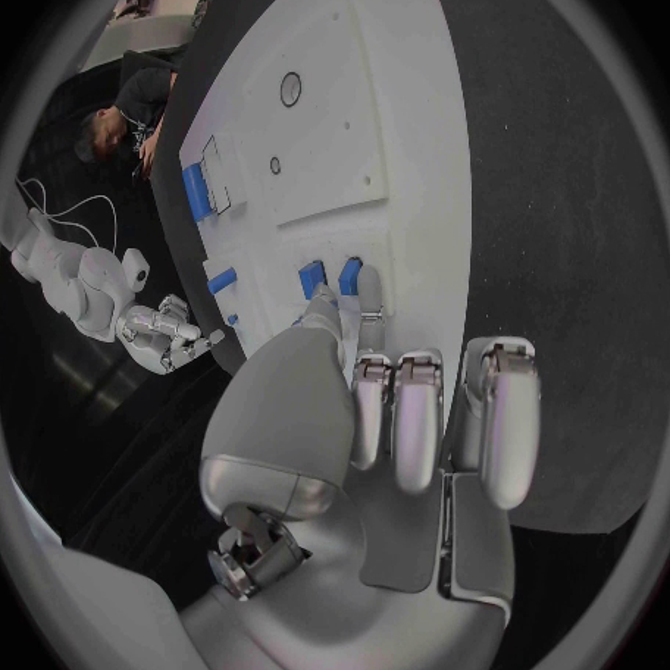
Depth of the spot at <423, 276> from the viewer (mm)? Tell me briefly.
The distance from the camera to the spot at <423, 276> is 122 mm.
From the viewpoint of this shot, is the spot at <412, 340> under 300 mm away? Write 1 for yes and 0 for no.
1
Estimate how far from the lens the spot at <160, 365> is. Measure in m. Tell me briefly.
The spot at <160, 365> appears at a camera distance of 0.240 m.
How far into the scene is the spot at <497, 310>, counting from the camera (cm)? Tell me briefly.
In camera coordinates, the spot at <497, 310> has a depth of 10.4 cm.
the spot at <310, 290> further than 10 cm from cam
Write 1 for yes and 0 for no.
1
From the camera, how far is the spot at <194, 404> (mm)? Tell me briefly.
Relative to the camera, the spot at <194, 404> sits at a depth of 944 mm.
